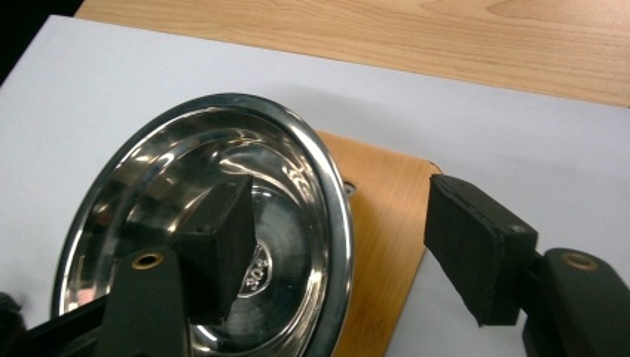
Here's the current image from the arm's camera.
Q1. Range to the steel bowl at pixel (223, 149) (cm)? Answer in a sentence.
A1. Seen from the camera, the steel bowl at pixel (223, 149) lies at a depth of 15.8 cm.

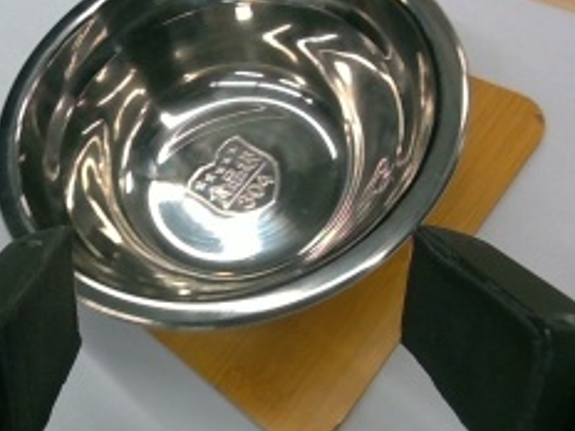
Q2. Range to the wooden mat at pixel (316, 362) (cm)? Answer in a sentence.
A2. Seen from the camera, the wooden mat at pixel (316, 362) lies at a depth of 16.5 cm.

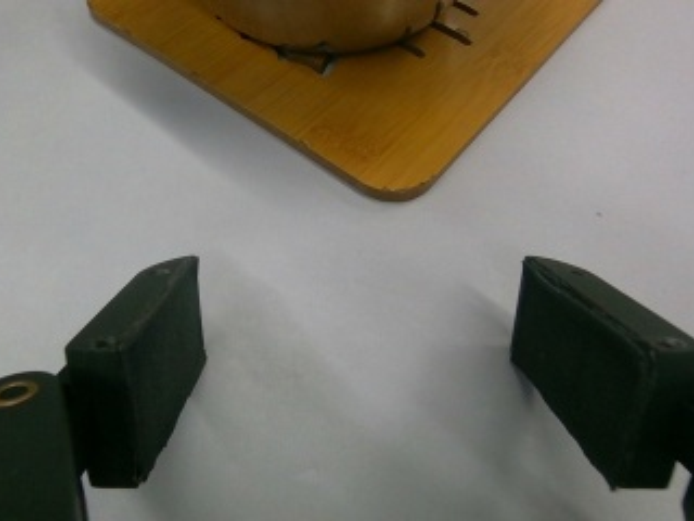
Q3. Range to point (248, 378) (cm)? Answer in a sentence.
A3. Seen from the camera, point (248, 378) lies at a depth of 10.0 cm.

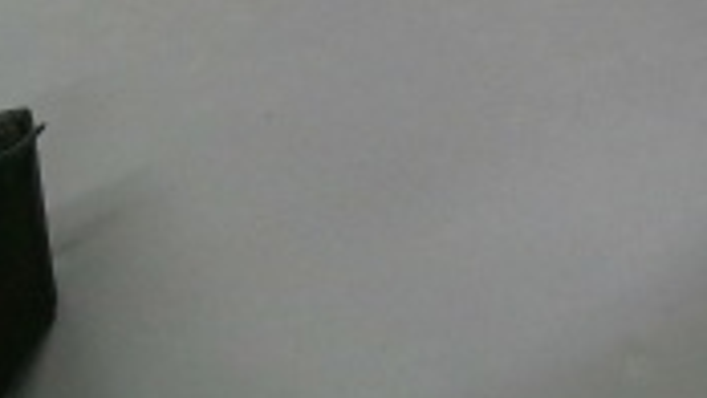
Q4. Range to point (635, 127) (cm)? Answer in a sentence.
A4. Seen from the camera, point (635, 127) lies at a depth of 10.2 cm.

